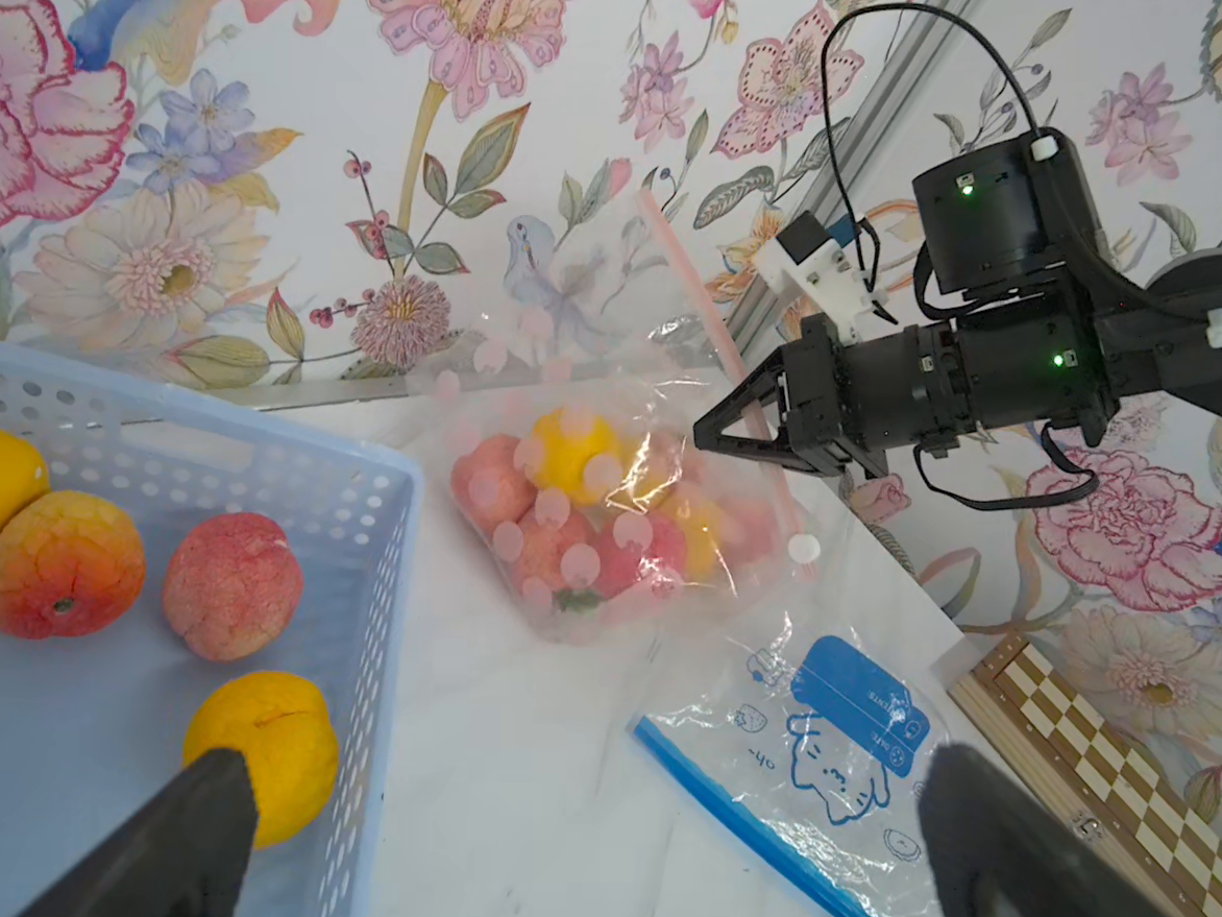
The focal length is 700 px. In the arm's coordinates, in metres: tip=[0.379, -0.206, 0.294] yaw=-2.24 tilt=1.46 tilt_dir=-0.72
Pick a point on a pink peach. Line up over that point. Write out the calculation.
Pink peach: at (233, 587)
Where the gripper would land: below the picture
Offset right in the picture ~ -0.090 m
Offset up in the picture ~ 0.184 m
Picture right, in the arm's axes = (cos(yaw), sin(yaw)) = (cos(-2.24), sin(-2.24)) = (-0.620, -0.784)
Picture up, in the arm's axes = (-sin(yaw), cos(yaw)) = (0.784, -0.620)
Move = offset right * picture right + offset up * picture up = -0.090 * (-0.620, -0.784) + 0.184 * (0.784, -0.620) = (0.200, -0.044) m
Goal = tip + move = (0.379, -0.206) + (0.200, -0.044) = (0.579, -0.250) m
Length of the move = sqrt(0.200**2 + (-0.044)**2) = 0.205 m
Lined up already (within 0.02 m)? 0.205 >= 0.02, so no
